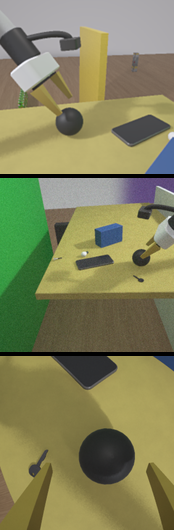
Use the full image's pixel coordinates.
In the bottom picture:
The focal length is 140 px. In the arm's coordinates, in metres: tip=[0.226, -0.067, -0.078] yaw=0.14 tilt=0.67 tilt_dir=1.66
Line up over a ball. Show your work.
Ball: pixel (106, 456)
Going straight down, the gripper lands at: (100, 467)
Error right in the picture ≈ 0.006 m
Error up in the picture ≈ 0.010 m
Picture right, in the arm's axes = (cos(yaw), sin(yaw)) = (cos(0.14), sin(0.14)) = (0.990, 0.140)
Picture up, in the arm's axes = (-sin(yaw), cos(yaw)) = (-0.140, 0.990)
Move = error right · picture right + error up · picture up = 0.006 · (0.990, 0.140) + 0.010 · (-0.140, 0.990) = (0.005, 0.011) m
Goal = tip + move = (0.226, -0.067) + (0.005, 0.011) = (0.231, -0.056) m
Length of the move = √(0.005² + 0.011²) = 0.012 m
Lined up before moving (within 0.02 m)? 0.012 < 0.02, so yes
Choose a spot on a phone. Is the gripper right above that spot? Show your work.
Phone: pixel (78, 357)
Going straight down, the gripper lands at: (100, 467)
Error right in the picture ≈ -0.028 m
Error up in the picture ≈ 0.172 m
Picture right, in the arm's axes = (cos(yaw), sin(yaw)) = (cos(0.14), sin(0.14)) = (0.990, 0.140)
Picture up, in the arm's axes = (-sin(yaw), cos(yaw)) = (-0.140, 0.990)
Move = error right · picture right + error up · picture up = -0.028 · (0.990, 0.140) + 0.172 · (-0.140, 0.990) = (-0.052, 0.166) m
Goal = tip + move = (0.226, -0.067) + (-0.052, 0.166) = (0.174, 0.099) m
Length of the move = √((-0.052)² + 0.166²) = 0.174 m
Lined up (within 0.02 m)? 0.174 ≥ 0.02, so no
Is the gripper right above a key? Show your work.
Key: pixel (37, 466)
Going straight down, the gripper lands at: (100, 467)
Error right in the picture ≈ -0.083 m
Error up in the picture ≈ -0.008 m
Picture right, in the arm's axes = (cos(yaw), sin(yaw)) = (cos(0.14), sin(0.14)) = (0.990, 0.140)
Picture up, in the arm's axes = (-sin(yaw), cos(yaw)) = (-0.140, 0.990)
Move = error right · picture right + error up · picture up = -0.083 · (0.990, 0.140) + (-0.008) · (-0.140, 0.990) = (-0.081, -0.020) m
Goal = tip + move = (0.226, -0.067) + (-0.081, -0.020) = (0.145, -0.087) m
Length of the move = √((-0.081)² + (-0.020)²) = 0.083 m
Lined up (within 0.02 m)? 0.083 ≥ 0.02, so no
